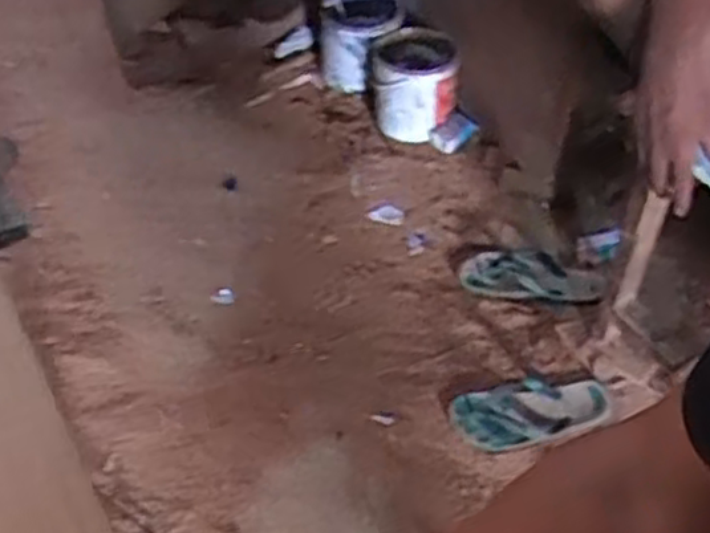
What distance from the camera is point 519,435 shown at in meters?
1.497

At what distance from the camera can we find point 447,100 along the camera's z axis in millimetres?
1752

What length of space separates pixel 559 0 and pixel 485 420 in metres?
0.685

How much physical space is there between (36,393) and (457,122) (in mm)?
1196

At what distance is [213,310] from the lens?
5.652 ft

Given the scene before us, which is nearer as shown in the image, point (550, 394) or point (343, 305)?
point (550, 394)

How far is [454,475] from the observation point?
1502 millimetres

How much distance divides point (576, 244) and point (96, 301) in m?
0.894

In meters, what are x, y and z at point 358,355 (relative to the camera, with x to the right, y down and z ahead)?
(0.007, 0.161, 1.657)

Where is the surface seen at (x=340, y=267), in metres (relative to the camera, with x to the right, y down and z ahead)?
(-0.028, 0.001, 1.756)

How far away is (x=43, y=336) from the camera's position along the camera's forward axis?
1670 millimetres

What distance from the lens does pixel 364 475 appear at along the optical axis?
1.509 m

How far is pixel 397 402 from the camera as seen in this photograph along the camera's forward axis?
157.3cm

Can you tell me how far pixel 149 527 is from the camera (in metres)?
1.451

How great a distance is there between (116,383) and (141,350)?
0.079 meters

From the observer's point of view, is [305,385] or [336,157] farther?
[336,157]

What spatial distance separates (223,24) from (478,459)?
1.037 m

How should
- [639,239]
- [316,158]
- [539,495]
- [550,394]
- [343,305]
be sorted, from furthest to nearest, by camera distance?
1. [316,158]
2. [343,305]
3. [550,394]
4. [639,239]
5. [539,495]

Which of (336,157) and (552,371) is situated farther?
(336,157)

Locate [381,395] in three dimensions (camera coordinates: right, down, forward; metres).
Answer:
(0.046, 0.226, 1.603)

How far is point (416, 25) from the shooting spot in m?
1.799

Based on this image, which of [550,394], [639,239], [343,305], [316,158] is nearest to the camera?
[639,239]

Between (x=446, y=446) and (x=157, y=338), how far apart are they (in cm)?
56.0
